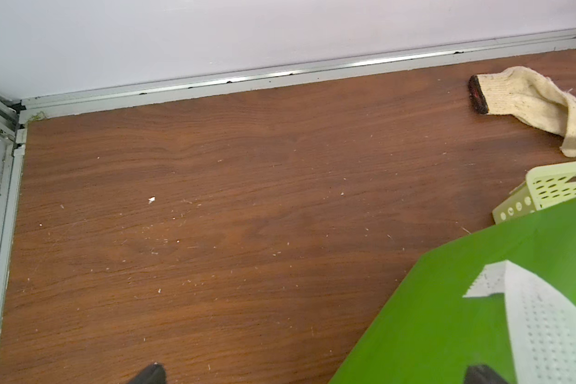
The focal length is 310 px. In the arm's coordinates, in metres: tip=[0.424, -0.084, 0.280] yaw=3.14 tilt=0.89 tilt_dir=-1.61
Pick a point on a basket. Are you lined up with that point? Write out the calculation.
Basket: pixel (555, 184)
Where the gripper would land if lowered straight down: (299, 349)
Offset right in the picture ≈ 0.279 m
Offset up in the picture ≈ 0.155 m
Picture right, in the arm's axes = (cos(yaw), sin(yaw)) = (cos(3.14), sin(3.14)) = (-1.000, 0.002)
Picture up, in the arm's axes = (-sin(yaw), cos(yaw)) = (-0.002, -1.000)
Move = offset right × picture right + offset up × picture up = 0.279 × (-1.000, 0.002) + 0.155 × (-0.002, -1.000) = (-0.279, -0.154) m
Goal = tip + move = (0.424, -0.084) + (-0.279, -0.154) = (0.145, -0.238) m
Length of the move = √((-0.279)² + (-0.154)²) = 0.319 m
Lined up (within 0.02 m)? 0.319 ≥ 0.02, so no
